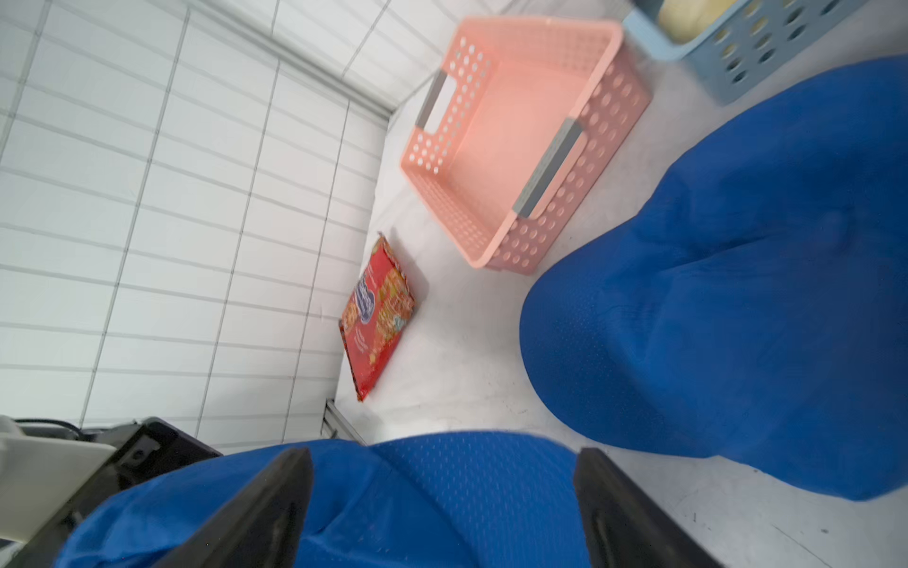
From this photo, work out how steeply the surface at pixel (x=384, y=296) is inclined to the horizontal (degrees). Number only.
8

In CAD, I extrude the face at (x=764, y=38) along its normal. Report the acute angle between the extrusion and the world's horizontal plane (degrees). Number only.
4

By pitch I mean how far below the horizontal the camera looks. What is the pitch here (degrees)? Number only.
37

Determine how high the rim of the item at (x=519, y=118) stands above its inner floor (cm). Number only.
8.3

